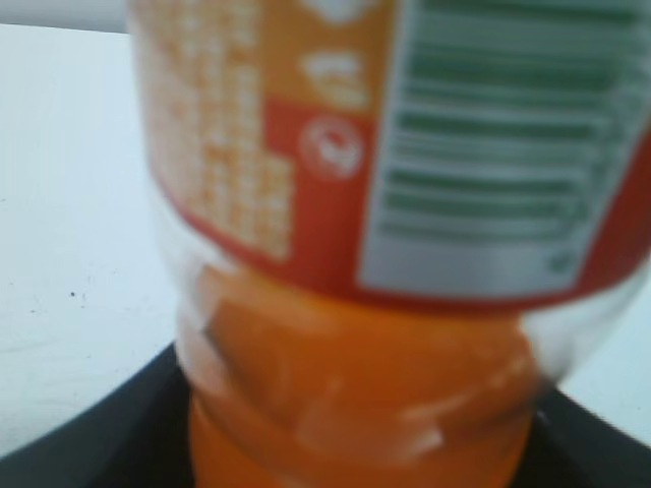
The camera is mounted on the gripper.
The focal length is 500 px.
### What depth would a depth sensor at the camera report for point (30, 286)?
17.3 centimetres

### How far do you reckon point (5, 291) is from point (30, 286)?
0.7 centimetres

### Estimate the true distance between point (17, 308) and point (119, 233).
4.6 centimetres

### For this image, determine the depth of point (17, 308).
16.4 centimetres

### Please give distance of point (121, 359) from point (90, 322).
1.9 centimetres

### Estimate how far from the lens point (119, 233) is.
19.9 centimetres

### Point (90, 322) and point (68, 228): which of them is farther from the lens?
point (68, 228)

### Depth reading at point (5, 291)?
17.1 centimetres

